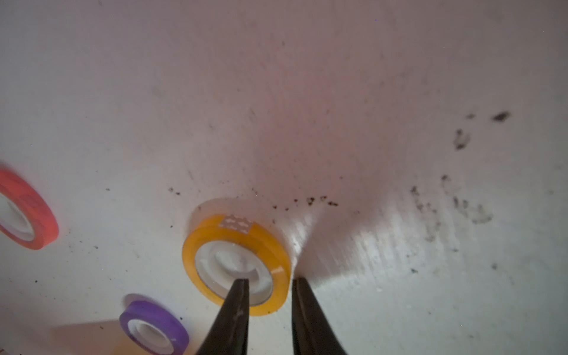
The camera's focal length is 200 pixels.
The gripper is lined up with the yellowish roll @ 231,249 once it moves 0.02 m left and 0.02 m up.
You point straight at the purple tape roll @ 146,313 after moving 0.09 m left and 0.06 m down.
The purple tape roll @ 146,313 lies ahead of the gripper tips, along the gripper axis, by 0.02 m.
